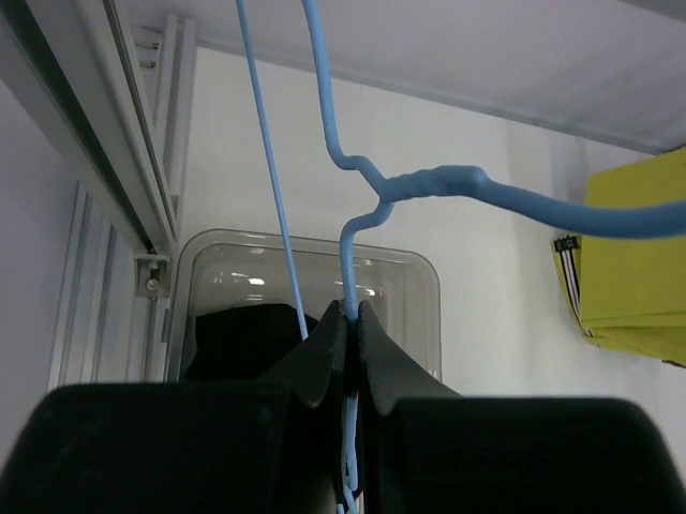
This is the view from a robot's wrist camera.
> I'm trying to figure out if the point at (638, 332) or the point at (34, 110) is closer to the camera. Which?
the point at (34, 110)
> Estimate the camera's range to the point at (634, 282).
about 0.57 metres
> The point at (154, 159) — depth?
about 0.27 metres
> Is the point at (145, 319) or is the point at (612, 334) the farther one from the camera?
the point at (612, 334)
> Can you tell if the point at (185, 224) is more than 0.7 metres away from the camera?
no
